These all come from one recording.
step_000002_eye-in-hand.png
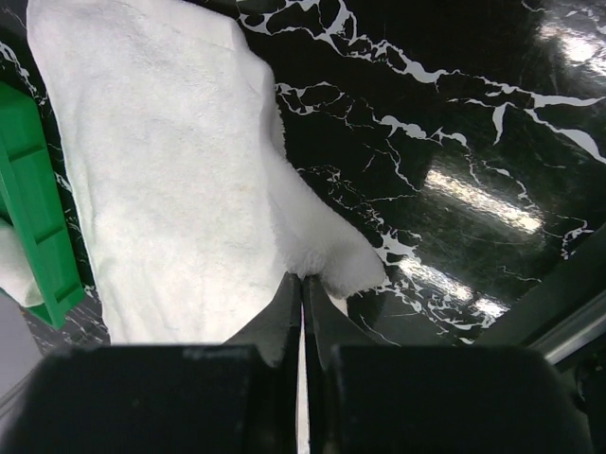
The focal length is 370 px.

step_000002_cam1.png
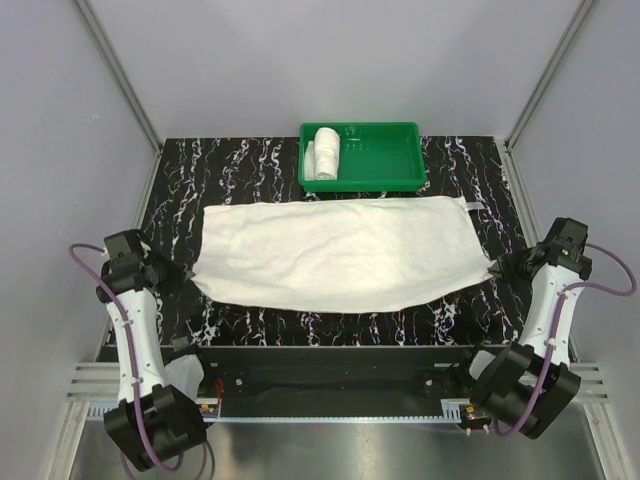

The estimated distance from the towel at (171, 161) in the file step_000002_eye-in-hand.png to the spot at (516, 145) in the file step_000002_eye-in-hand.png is 10.4 inches.
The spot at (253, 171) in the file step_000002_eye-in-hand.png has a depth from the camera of 11.7 inches.
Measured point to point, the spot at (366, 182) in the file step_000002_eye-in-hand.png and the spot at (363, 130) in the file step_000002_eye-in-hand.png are 1.5 inches apart.
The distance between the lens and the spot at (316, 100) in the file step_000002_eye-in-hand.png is 9.5 inches.
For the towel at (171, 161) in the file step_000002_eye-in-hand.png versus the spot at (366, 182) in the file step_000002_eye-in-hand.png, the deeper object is the towel at (171, 161) in the file step_000002_eye-in-hand.png.
